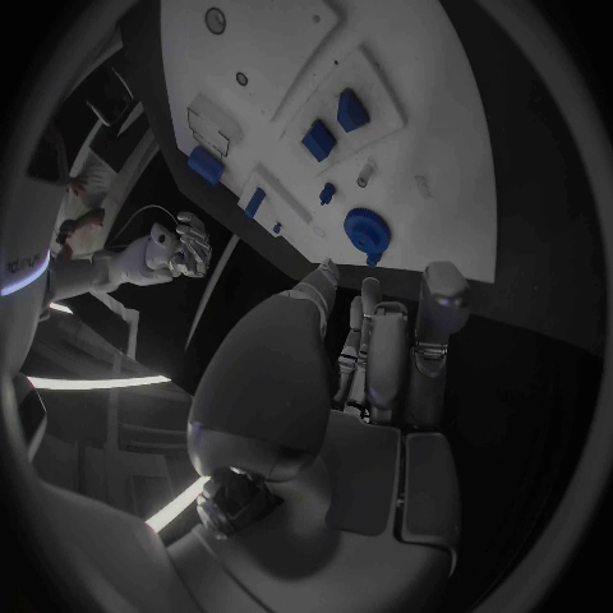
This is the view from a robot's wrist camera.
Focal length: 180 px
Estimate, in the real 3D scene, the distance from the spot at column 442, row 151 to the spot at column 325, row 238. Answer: 21.4 cm.
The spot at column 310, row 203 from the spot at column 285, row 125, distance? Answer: 9.9 cm.
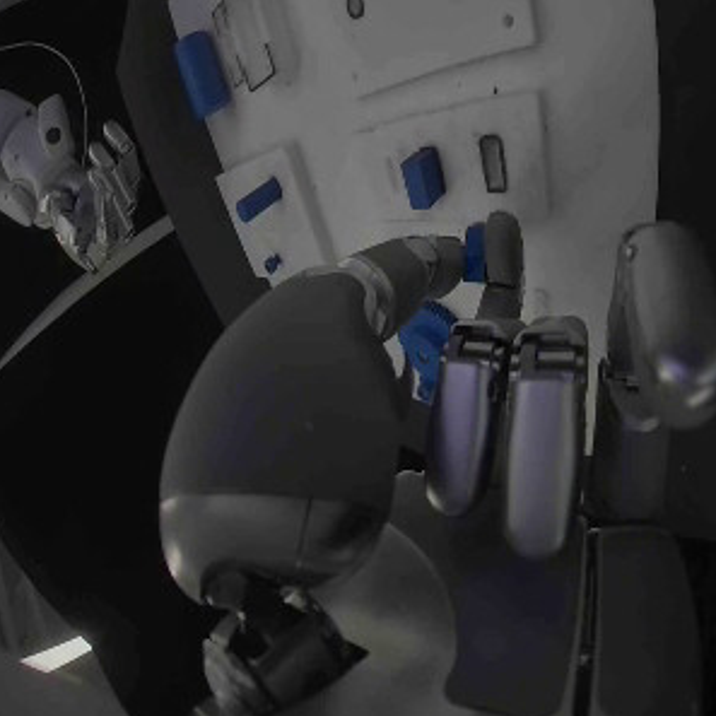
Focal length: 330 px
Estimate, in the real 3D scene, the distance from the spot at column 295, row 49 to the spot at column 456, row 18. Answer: 12.4 cm.
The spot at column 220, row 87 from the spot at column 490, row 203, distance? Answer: 25.2 cm.
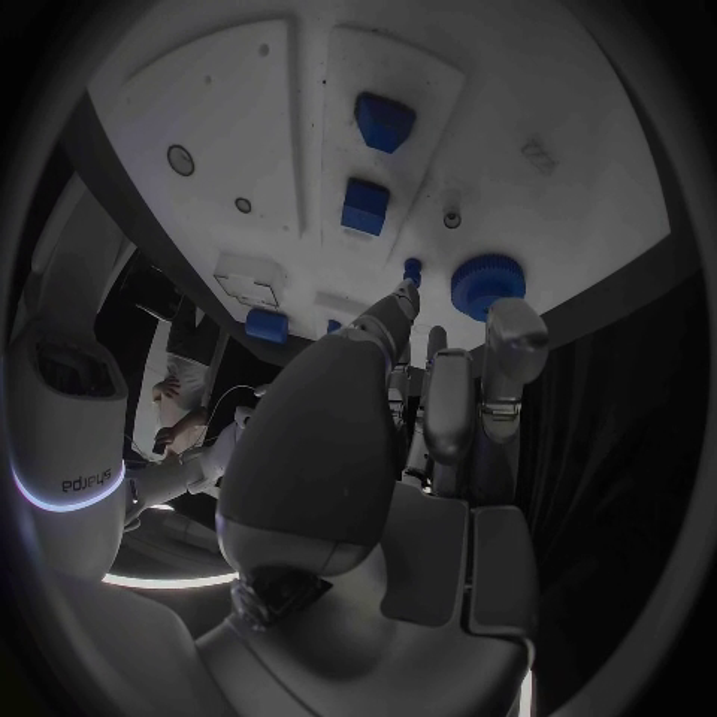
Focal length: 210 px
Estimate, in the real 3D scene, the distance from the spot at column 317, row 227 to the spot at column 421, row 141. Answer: 8.8 cm.
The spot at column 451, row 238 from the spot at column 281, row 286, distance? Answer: 16.5 cm.
